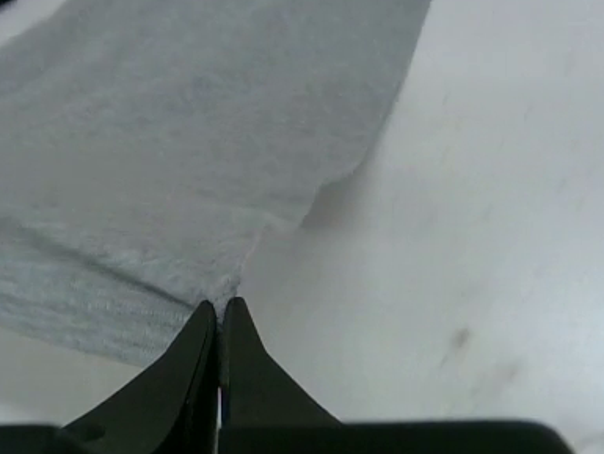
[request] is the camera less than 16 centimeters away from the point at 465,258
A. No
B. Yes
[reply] A
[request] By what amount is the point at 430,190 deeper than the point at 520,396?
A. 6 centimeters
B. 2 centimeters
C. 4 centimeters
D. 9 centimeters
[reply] A
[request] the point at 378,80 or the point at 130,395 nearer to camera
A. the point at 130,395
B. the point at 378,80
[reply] A
